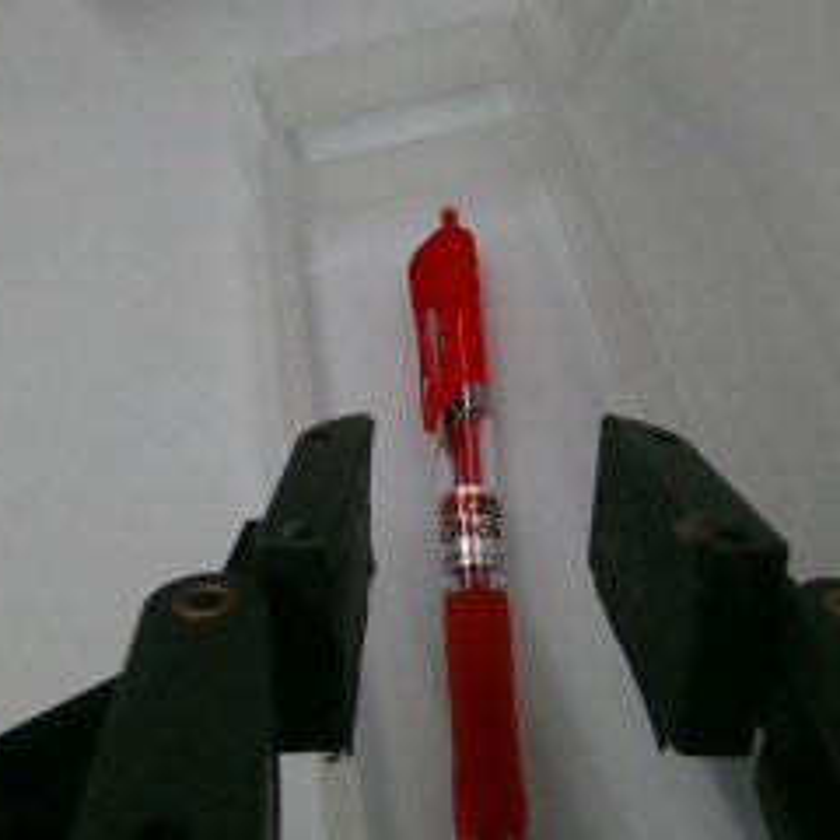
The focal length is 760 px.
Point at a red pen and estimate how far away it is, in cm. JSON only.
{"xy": [488, 796], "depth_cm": 11.9}
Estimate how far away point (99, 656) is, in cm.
14.8
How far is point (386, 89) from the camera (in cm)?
22.1
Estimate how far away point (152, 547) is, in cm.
15.8
